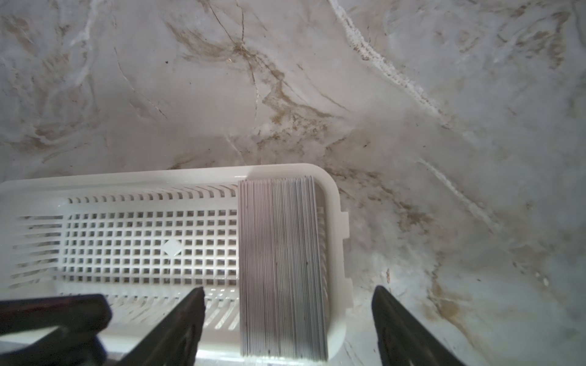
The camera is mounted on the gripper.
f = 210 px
From the hand's current position, the white slotted plastic basket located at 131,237 is to the left.
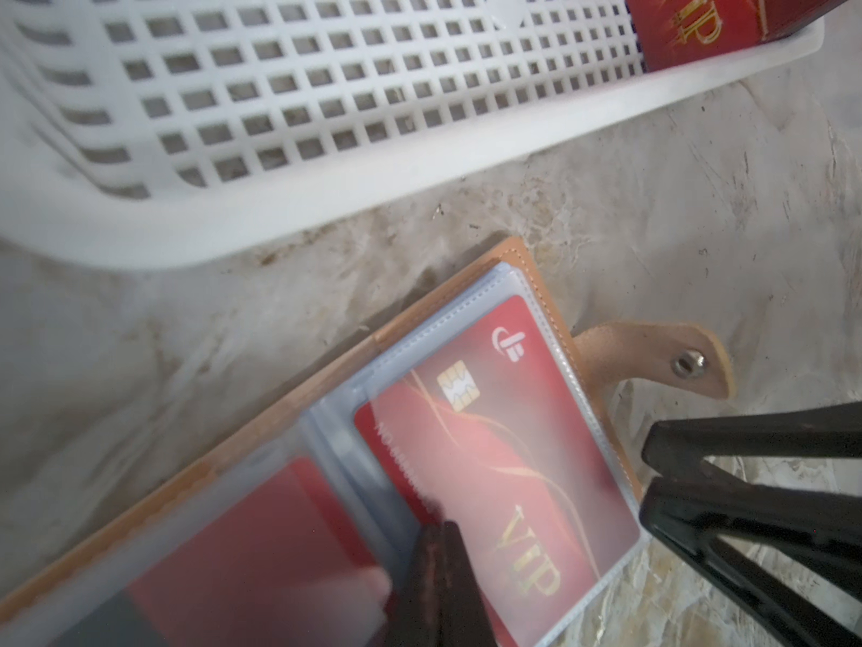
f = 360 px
From the hand's current position, the red VIP credit card located at 478,436 is to the right.
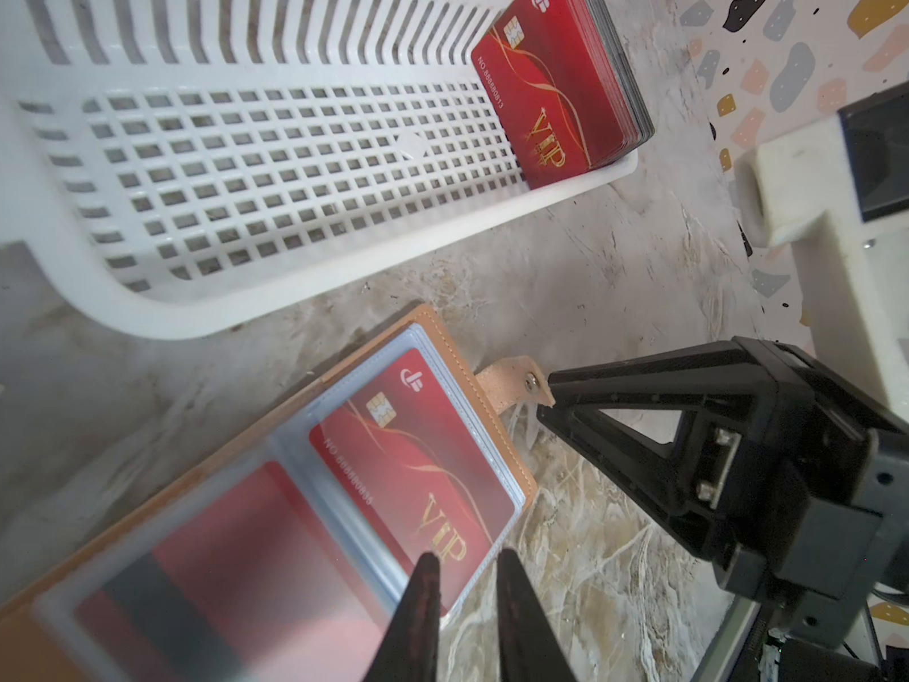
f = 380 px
From the hand's current position, the white slotted basket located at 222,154 is to the left.
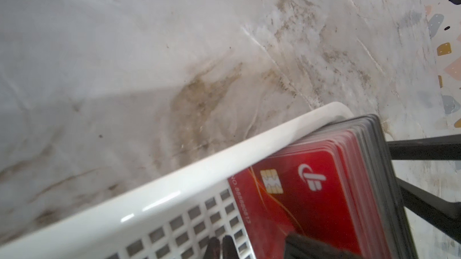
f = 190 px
From the hand's current position, the white slotted plastic basket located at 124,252 is to the left.
